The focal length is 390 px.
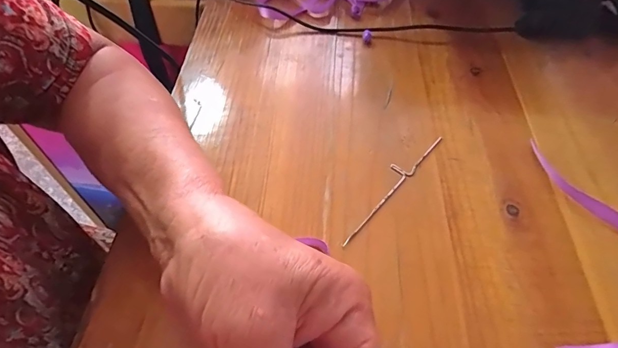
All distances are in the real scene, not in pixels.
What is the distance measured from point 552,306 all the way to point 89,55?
33.7 centimetres

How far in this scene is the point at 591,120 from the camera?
1.062 feet

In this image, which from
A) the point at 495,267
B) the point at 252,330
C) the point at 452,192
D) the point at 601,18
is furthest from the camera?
the point at 601,18

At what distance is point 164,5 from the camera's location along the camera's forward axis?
0.499 meters

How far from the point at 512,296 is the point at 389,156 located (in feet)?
0.411

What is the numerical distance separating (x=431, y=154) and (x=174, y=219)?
20.1 centimetres

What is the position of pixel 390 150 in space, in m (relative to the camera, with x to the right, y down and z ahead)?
(0.064, -0.018, 0.304)

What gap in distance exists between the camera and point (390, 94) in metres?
0.347

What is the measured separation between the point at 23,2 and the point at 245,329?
0.769ft

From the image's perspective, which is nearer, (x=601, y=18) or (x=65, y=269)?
(x=65, y=269)

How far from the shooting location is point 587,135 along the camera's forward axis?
0.316m

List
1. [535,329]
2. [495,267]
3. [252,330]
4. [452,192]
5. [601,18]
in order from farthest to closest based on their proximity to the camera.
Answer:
1. [601,18]
2. [452,192]
3. [495,267]
4. [535,329]
5. [252,330]

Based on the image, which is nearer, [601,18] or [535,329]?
[535,329]

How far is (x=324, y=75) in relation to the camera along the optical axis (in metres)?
0.360

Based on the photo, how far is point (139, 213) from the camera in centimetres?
20.9

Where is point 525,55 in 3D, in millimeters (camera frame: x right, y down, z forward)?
(215, -117, 384)

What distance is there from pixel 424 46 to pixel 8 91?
33.8 centimetres

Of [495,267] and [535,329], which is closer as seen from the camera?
[535,329]

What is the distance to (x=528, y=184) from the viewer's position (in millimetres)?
283

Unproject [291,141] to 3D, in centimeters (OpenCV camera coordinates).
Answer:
(-1.3, -2.6, 31.2)

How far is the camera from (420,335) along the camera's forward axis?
8.77 inches

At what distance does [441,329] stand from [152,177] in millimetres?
180

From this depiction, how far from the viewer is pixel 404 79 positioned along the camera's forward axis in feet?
1.171
